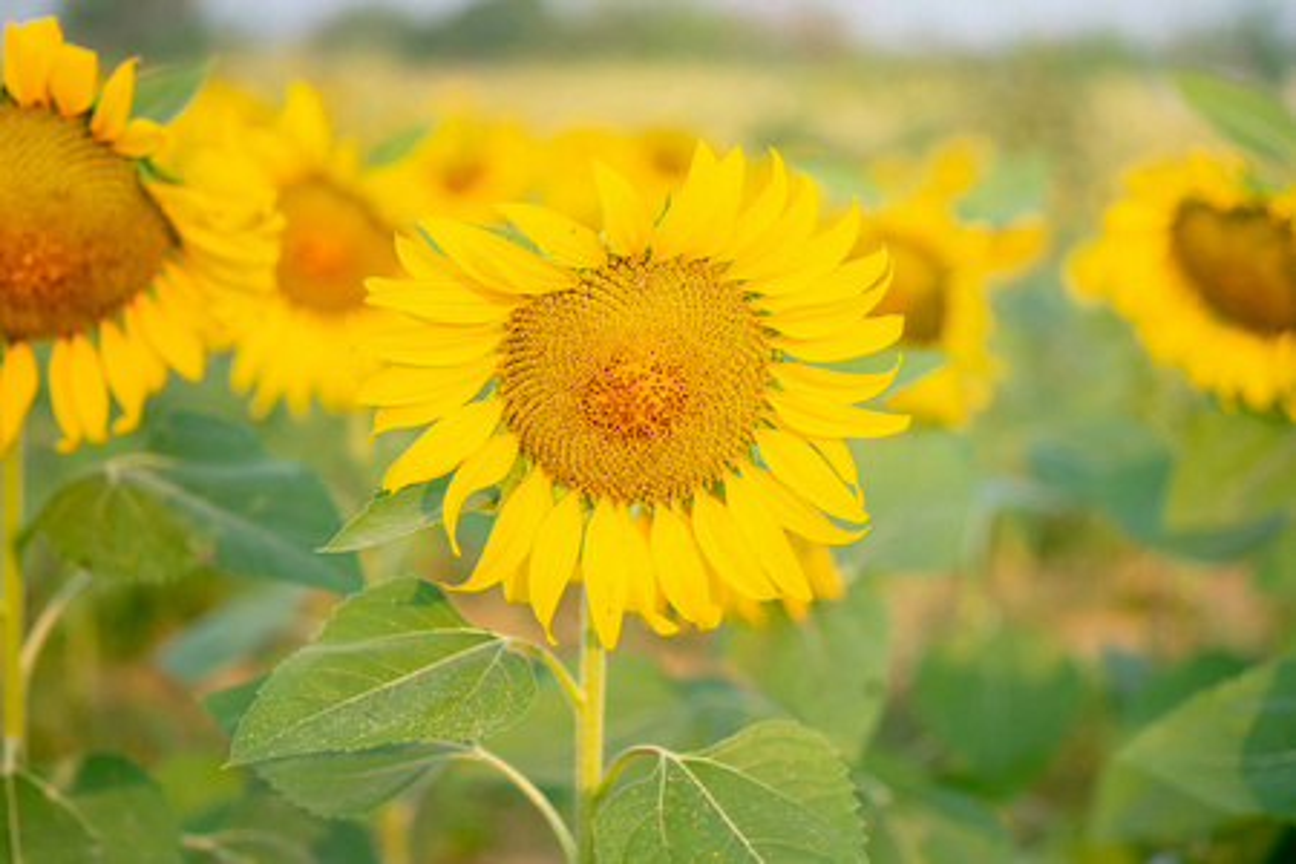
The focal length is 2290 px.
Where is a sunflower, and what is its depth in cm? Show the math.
Pixel: (640, 393)
Endpoints: (375, 421), (894, 341)
Apparent size = √((894 − 375)² + (421 − 341)²) = 525 px
Physical size ≈ 19.4 cm
Depth = focal length × physical size ÷ apparent size = 2290 × 19.4 ÷ 525 = 84.6 cm
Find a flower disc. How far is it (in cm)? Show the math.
Pixel: (635, 378)
Endpoints: (505, 404), (767, 352)
Apparent size = √((767 − 505)² + (404 − 352)²) = 267 px
Physical size ≈ 9.9 cm
Depth = focal length × physical size ÷ apparent size = 2290 × 9.9 ÷ 267 = 84.9 cm
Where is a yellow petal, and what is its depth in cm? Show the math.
Pixel: (496, 260)
Endpoints: (419, 226), (574, 286)
Apparent size = √((574 − 419)² + (286 − 226)²) = 166 px
Physical size ≈ 6.0 cm
Depth = focal length × physical size ÷ apparent size = 2290 × 6.0 ÷ 166 = 82.8 cm
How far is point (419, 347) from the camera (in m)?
0.833
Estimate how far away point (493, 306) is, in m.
0.837
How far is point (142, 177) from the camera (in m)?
0.949
